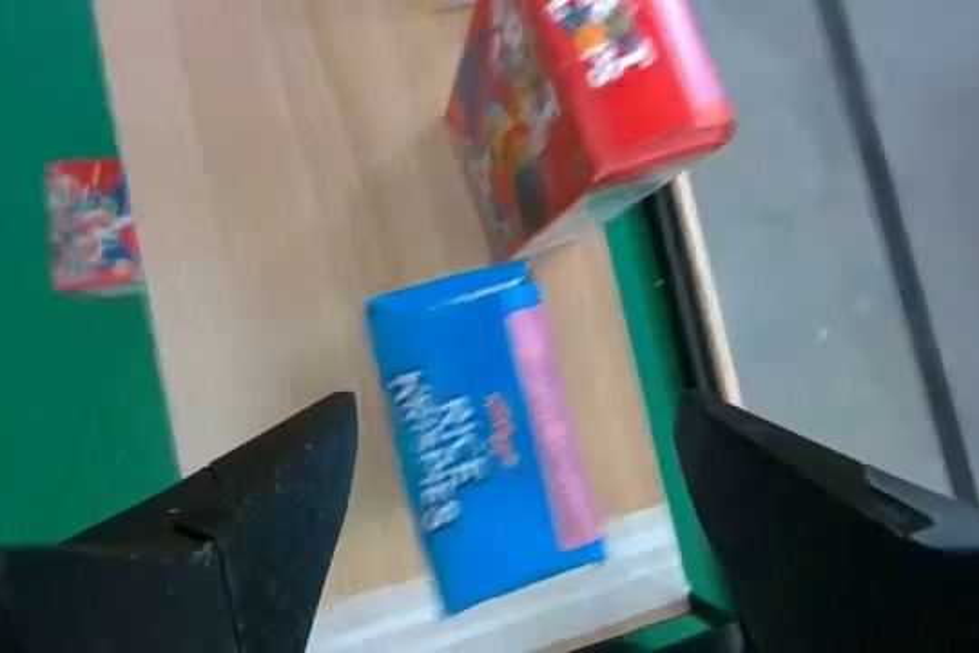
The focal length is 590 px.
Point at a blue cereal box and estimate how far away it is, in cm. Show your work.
Position in the image: (484, 432)
Opposite edges: (443, 281), (523, 584)
Size in pixels = sqrt((523 - 443)^2 + (584 - 281)^2) = 313 px
Real size ≈ 7.0 cm
Distance from the camera = focal length * real size / size in pixels = 590 * 7.0 / 313 = 13.2 cm
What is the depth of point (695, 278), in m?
0.430
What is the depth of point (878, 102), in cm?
148.0
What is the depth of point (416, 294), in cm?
13.5
